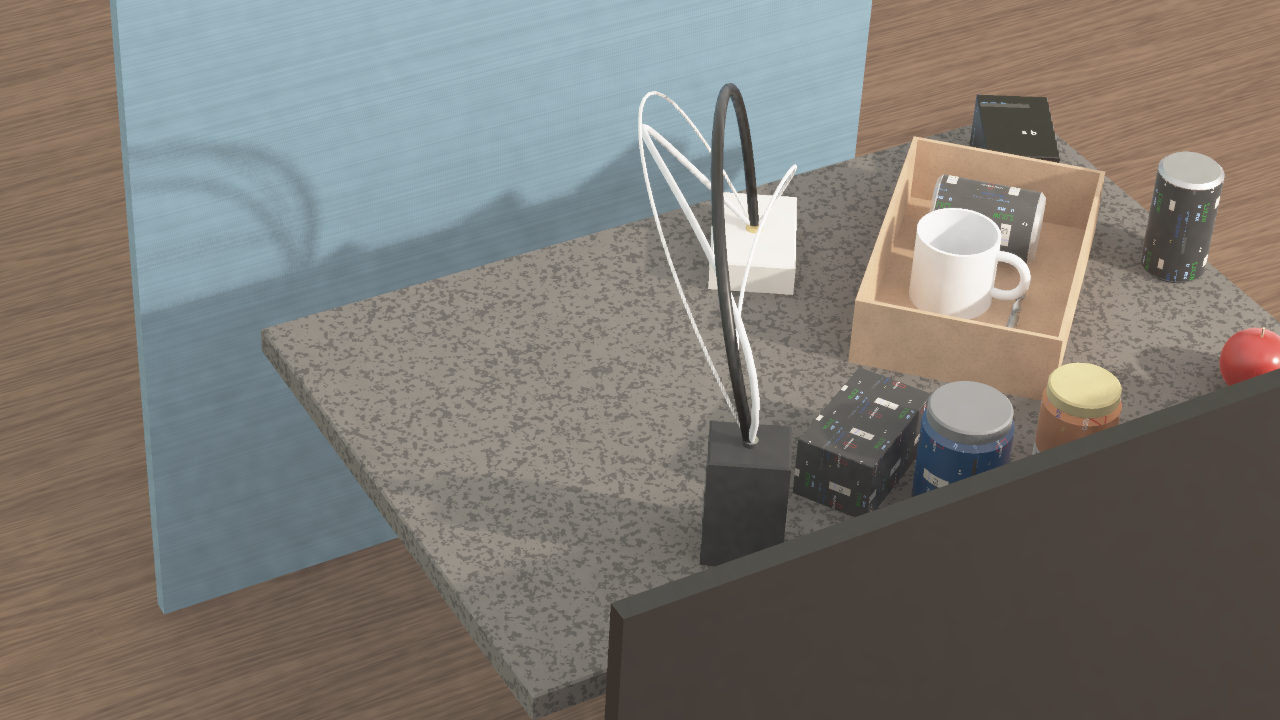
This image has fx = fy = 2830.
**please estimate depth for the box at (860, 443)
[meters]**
approx. 2.55 metres

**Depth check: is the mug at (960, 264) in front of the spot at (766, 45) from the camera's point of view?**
yes

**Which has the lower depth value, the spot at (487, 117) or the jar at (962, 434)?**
the jar at (962, 434)

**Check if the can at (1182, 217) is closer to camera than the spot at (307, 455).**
yes

